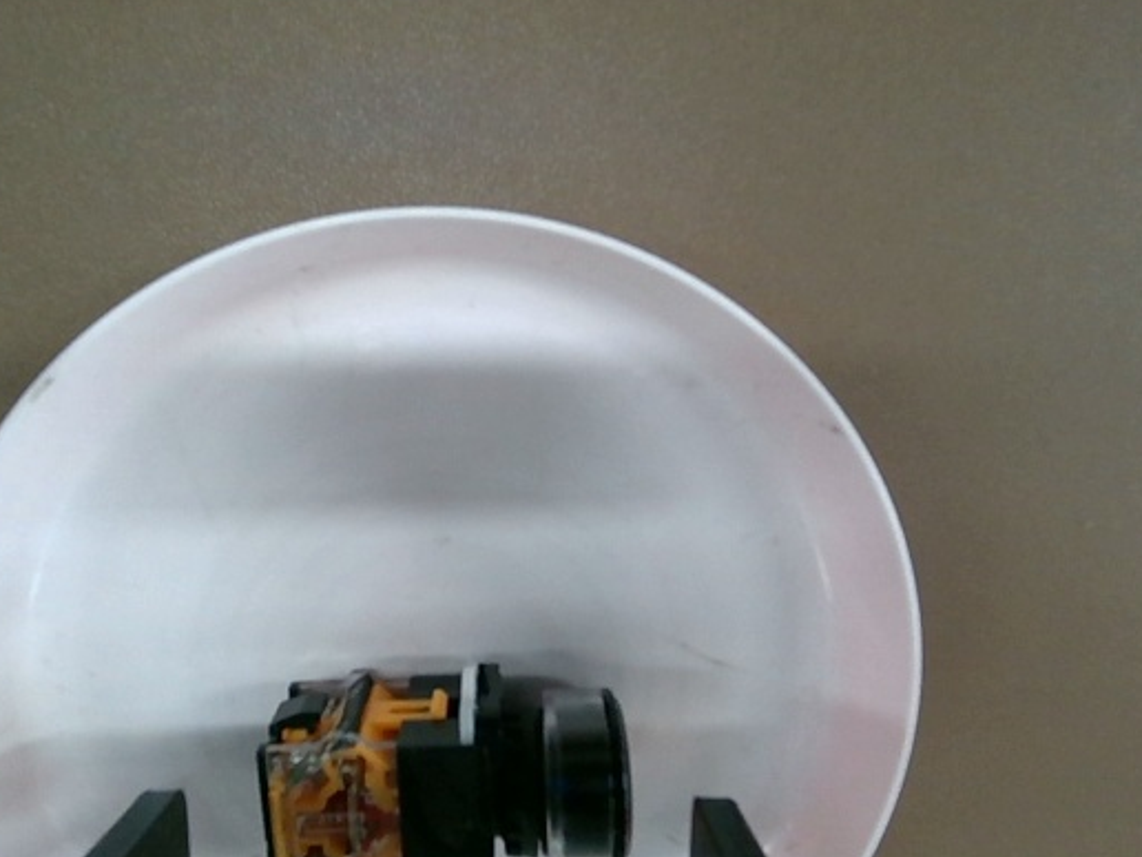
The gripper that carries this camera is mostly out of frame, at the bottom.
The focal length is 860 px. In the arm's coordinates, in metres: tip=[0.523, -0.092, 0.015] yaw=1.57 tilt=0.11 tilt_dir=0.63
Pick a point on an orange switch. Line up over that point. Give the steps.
Orange switch: at (443, 804)
Where the gripper would land: (447, 818)
Gap right in the image ≈ 0.000 m
Gap up in the image ≈ 0.008 m
Image right, in the arm's axes = (cos(yaw), sin(yaw)) = (cos(1.57), sin(1.57)) = (0.001, 1.000)
Image up, in the arm's axes = (-sin(yaw), cos(yaw)) = (-1.000, 0.001)
Move = gap right × image right + gap up × image up = 0.000 × (0.001, 1.000) + 0.008 × (-1.000, 0.001) = (-0.008, 0.000) m
New position = tip + move = (0.523, -0.092) + (-0.008, 0.000) = (0.515, -0.092) m
Length of the move = √((-0.008)² + 0.000²) = 0.008 m
Lined up already (within 0.02 m)? 0.008 < 0.02, so yes
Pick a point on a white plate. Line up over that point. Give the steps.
White plate: at (412, 459)
Where the gripper would land: (447, 818)
Gap right in the image ≈ -0.004 m
Gap up in the image ≈ 0.067 m
Image right, in the arm's axes = (cos(yaw), sin(yaw)) = (cos(1.57), sin(1.57)) = (0.001, 1.000)
Image up, in the arm's axes = (-sin(yaw), cos(yaw)) = (-1.000, 0.001)
Move = gap right × image right + gap up × image up = -0.004 × (0.001, 1.000) + 0.067 × (-1.000, 0.001) = (-0.067, -0.004) m
New position = tip + move = (0.523, -0.092) + (-0.067, -0.004) = (0.456, -0.096) m
Length of the move = √((-0.067)² + (-0.004)²) = 0.067 m
Lined up already (within 0.02 m)? 0.067 ≥ 0.02, so no
